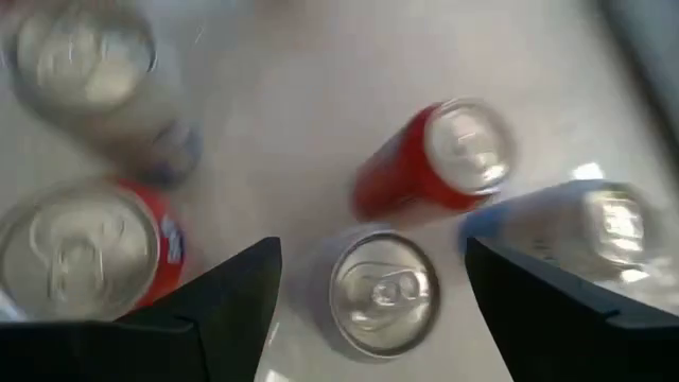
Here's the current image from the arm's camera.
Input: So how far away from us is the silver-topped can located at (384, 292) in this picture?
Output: ~0.159m
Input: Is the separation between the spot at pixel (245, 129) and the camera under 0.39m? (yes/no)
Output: Yes
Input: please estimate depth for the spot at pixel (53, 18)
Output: ~0.140m
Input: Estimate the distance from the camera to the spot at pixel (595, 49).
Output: ~0.421m
